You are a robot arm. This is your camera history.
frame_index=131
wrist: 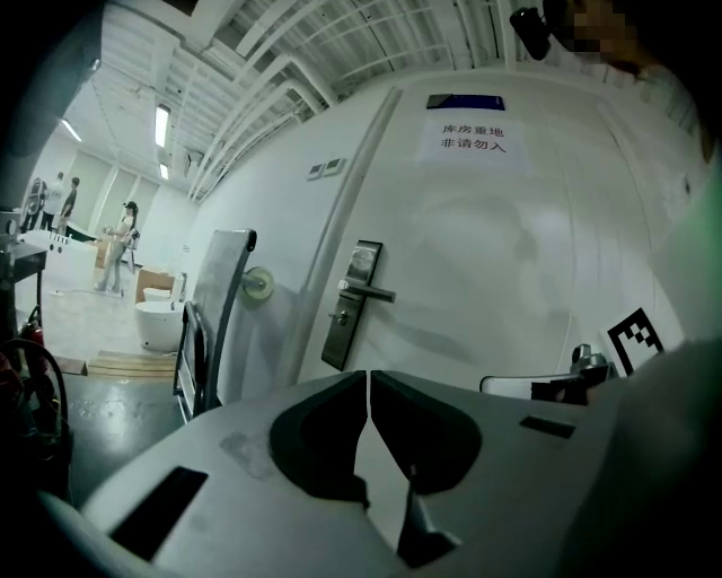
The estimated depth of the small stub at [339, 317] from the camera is 413 mm.
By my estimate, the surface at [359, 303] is 398 mm from the camera.
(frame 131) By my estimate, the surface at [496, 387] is 139 mm from the camera.
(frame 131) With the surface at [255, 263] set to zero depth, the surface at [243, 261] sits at -287 mm.
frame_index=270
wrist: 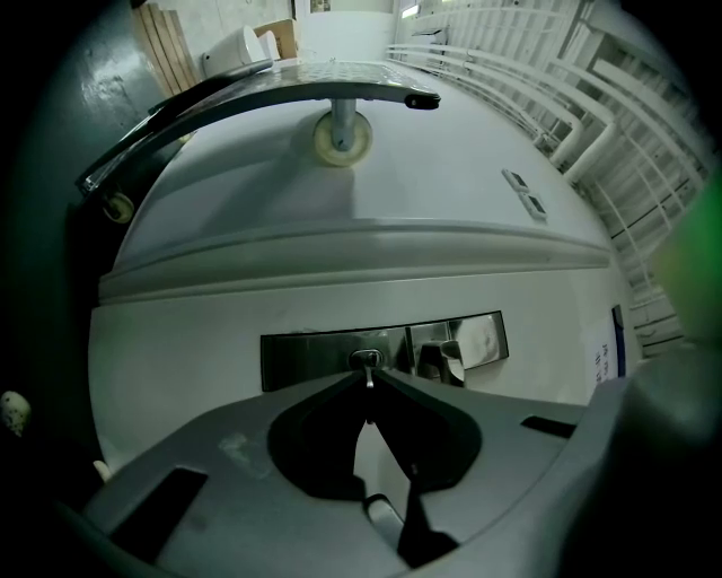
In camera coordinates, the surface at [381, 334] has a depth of 187 mm.
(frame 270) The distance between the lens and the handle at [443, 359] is 136 mm.
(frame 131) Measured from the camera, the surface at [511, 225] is 280 mm away.
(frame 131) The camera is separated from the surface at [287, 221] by 695 mm.
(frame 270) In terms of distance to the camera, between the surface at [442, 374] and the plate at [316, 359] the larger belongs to the plate at [316, 359].
